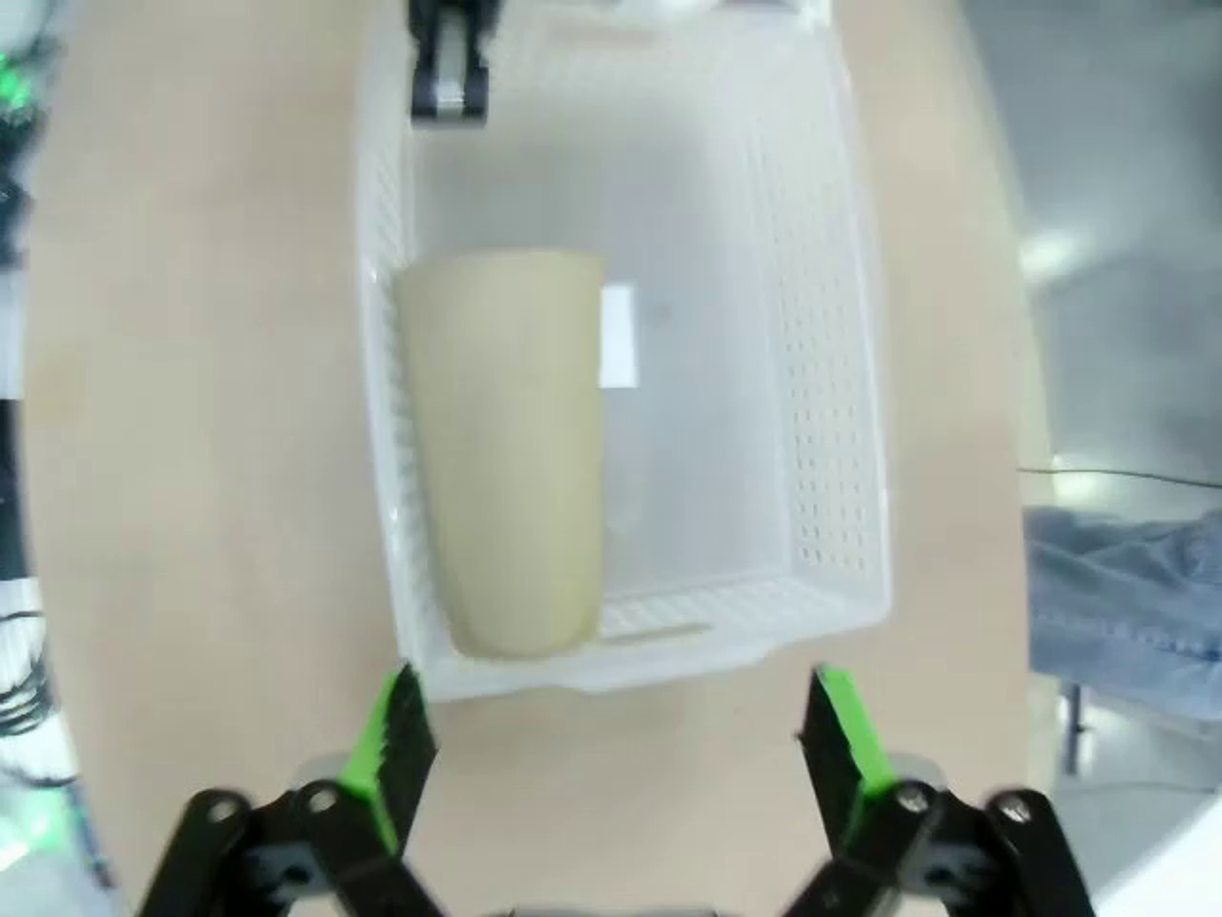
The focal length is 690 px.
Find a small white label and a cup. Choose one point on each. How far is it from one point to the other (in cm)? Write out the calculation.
Small white label: pixel (621, 335), depth: about 34.3 cm
Cup: pixel (506, 446), depth: about 24.8 cm
Difference across the image: about 7.4 cm
Depth difference = 34.3 - 24.8 = 9.5 cm
Distance = sqrt(difference across the image^2 + depth difference^2) = sqrt(7.4^2 + 9.5^2) = 12.0 cm
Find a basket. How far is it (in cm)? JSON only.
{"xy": [839, 344], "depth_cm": 30.9}
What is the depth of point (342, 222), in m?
0.311
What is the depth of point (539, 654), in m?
0.266
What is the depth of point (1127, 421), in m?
1.547
